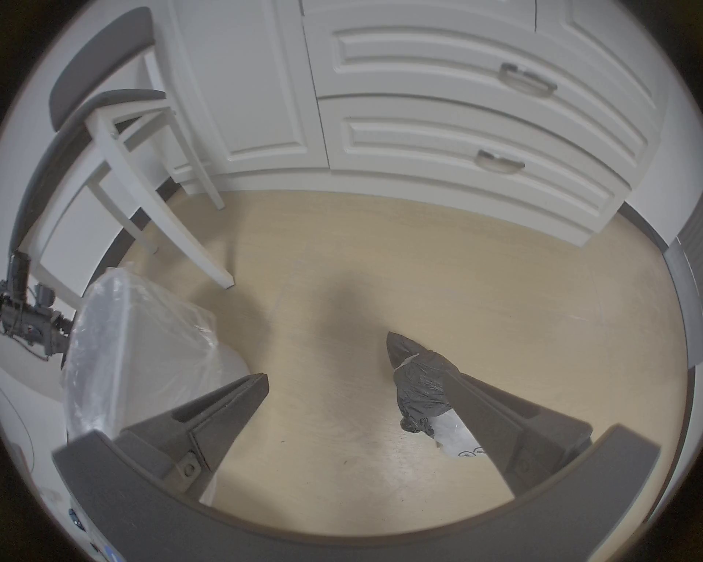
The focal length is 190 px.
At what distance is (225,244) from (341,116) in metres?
0.442

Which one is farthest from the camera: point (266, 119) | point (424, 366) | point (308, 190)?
point (308, 190)

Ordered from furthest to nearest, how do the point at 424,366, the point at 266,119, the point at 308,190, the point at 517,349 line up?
the point at 308,190 → the point at 266,119 → the point at 517,349 → the point at 424,366

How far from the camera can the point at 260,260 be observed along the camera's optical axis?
425 millimetres

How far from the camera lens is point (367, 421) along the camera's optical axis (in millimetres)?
244

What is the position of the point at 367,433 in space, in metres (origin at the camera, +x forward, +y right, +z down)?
(0.234, 0.024, 0.226)

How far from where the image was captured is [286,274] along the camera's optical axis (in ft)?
1.303

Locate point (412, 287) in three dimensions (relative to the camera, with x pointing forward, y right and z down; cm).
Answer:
(35.2, 11.8, 1.1)

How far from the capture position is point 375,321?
326 millimetres

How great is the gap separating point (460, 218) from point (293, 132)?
0.475 metres

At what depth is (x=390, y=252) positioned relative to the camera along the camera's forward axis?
39.9cm

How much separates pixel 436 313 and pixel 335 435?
26.2 cm

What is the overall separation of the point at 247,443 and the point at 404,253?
0.466 meters

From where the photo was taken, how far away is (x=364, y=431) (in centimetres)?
23.6

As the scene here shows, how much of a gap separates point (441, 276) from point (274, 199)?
0.533 metres

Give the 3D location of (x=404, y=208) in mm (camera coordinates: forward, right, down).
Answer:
(468, 140, -189)

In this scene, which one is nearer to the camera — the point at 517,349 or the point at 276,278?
the point at 517,349

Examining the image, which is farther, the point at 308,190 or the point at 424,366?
the point at 308,190

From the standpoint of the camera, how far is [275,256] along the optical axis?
1.399 feet

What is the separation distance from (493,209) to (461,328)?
1.129 feet

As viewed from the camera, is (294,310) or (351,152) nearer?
(294,310)

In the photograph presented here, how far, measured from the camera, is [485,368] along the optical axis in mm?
258

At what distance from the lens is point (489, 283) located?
1.103ft
